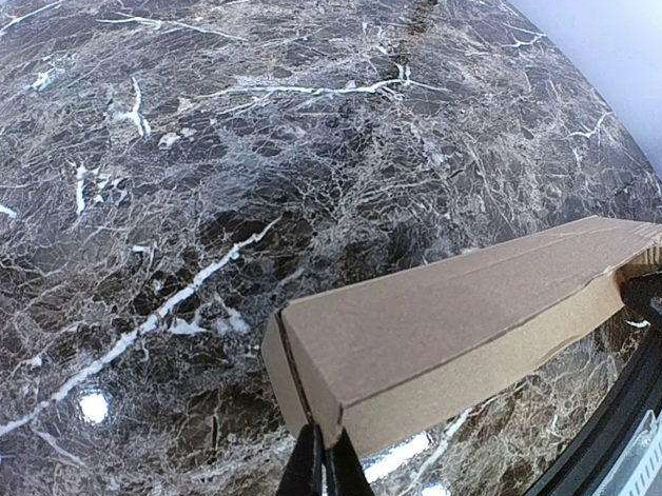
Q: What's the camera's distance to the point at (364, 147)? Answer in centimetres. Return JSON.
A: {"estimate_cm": 25.9}
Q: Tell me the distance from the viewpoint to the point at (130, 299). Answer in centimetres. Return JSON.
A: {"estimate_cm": 18.1}
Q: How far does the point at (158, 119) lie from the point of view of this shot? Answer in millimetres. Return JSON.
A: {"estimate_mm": 232}
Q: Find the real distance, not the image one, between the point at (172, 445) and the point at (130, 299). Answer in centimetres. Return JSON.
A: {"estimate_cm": 8.4}
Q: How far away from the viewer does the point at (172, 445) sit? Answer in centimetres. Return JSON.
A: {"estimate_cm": 15.6}
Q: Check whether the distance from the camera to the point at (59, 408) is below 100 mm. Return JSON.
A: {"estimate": false}
